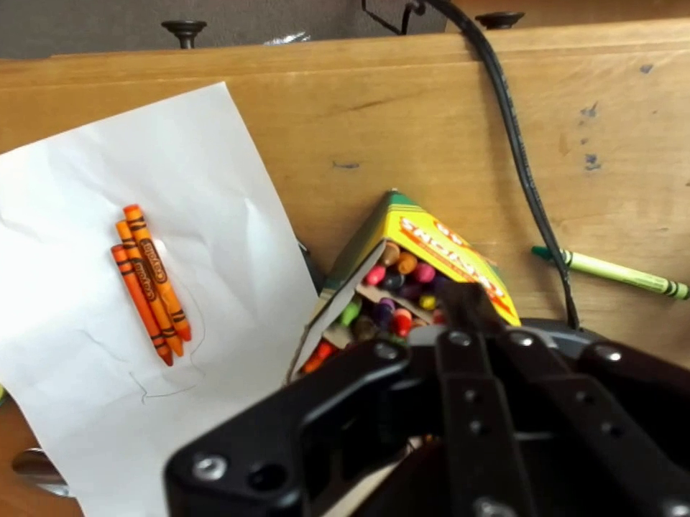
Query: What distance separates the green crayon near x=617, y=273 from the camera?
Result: 11.1 in.
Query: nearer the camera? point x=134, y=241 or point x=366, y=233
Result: Point x=366, y=233.
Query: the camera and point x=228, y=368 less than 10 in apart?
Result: No.
